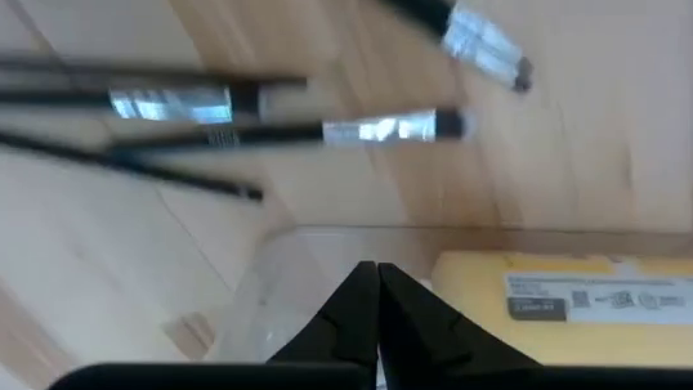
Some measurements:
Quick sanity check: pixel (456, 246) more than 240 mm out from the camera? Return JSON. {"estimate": false}
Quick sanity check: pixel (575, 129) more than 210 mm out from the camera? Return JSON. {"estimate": false}
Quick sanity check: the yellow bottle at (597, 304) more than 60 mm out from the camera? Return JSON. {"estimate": true}
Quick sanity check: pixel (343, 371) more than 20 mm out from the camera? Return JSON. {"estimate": true}
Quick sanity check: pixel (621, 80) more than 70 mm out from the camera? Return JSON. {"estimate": true}
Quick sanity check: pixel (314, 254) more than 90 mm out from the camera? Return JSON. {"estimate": true}
